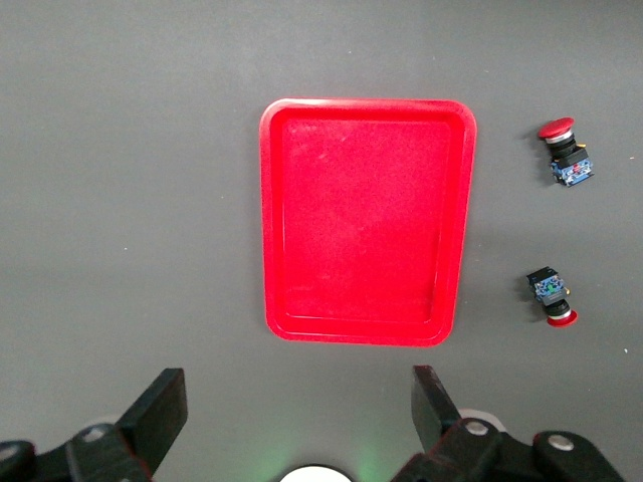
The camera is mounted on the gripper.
what is distance of the spot at x=446, y=464 to the camera
Give it in cm.
8.5 cm
i need the depth for the spot at x=398, y=194
Give it in cm.
51.9 cm
What's the depth to the spot at x=258, y=34, in cm?
47.2 cm
So how far away from us is the spot at x=46, y=272 in this picture, in cm?
58.9 cm
What's the distance from my viewpoint to the spot at x=323, y=403, in cm?
62.7 cm
